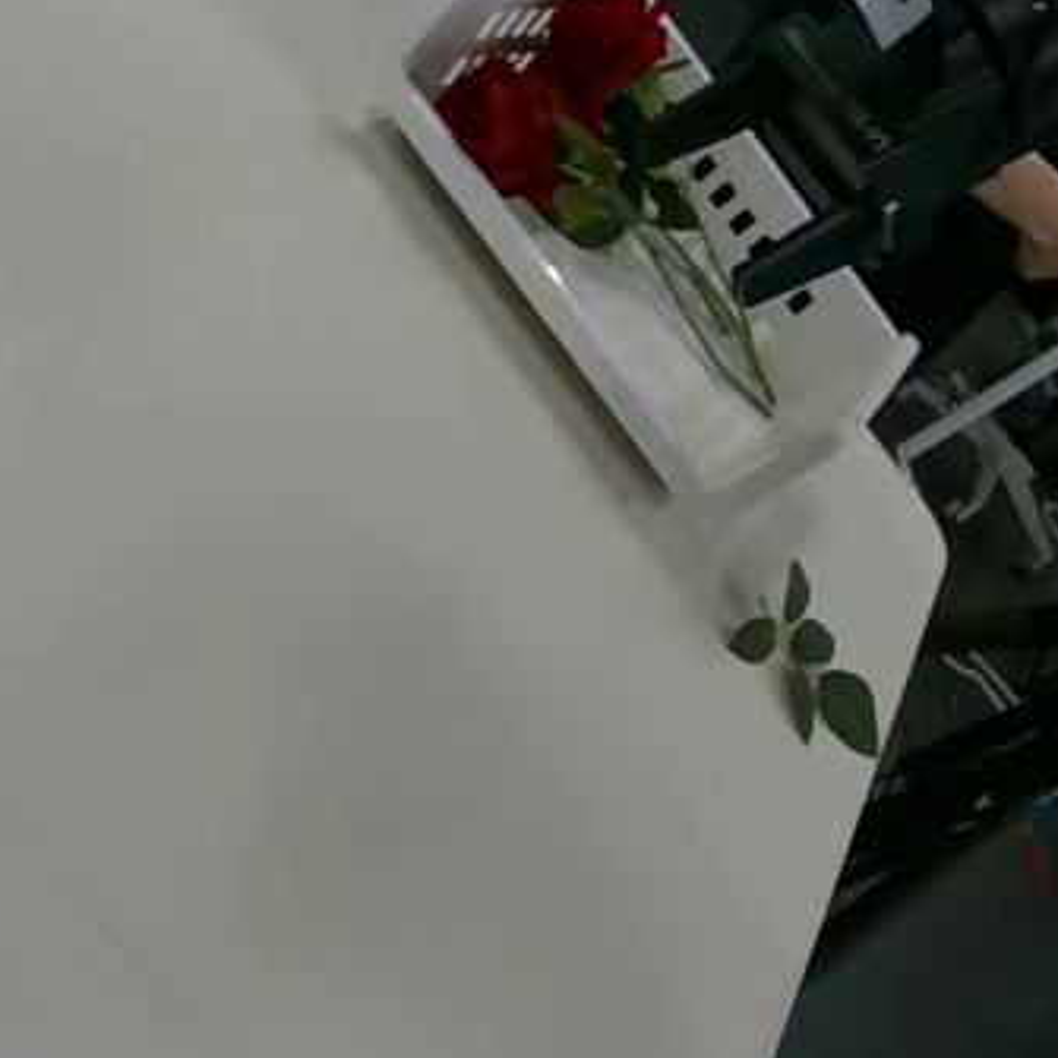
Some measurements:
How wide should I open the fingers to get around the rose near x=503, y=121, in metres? 0.060 metres
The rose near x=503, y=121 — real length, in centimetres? 8.7 centimetres
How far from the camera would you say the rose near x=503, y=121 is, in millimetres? 744 millimetres
